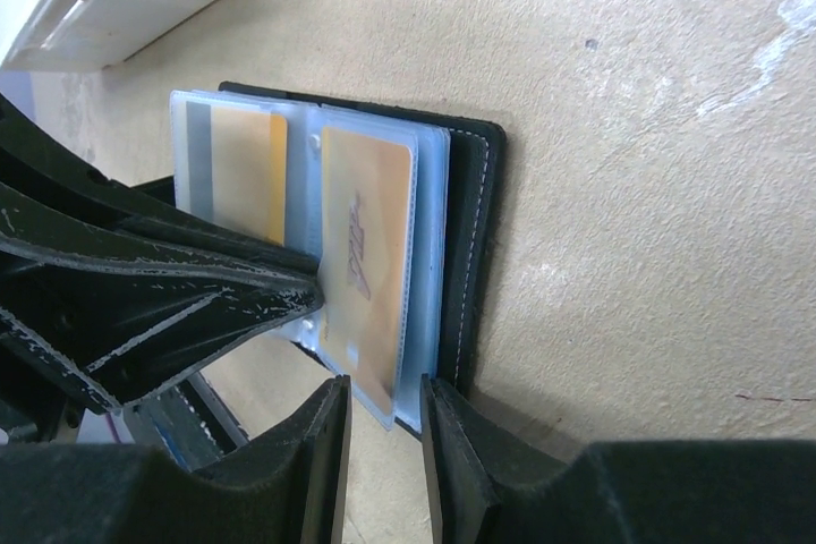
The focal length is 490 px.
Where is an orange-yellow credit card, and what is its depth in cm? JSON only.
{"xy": [365, 163], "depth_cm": 14.7}
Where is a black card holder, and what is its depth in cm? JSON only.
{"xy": [478, 141], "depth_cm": 12.3}
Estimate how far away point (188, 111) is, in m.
0.195
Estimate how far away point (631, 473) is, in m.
0.033
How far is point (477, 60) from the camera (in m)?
0.127
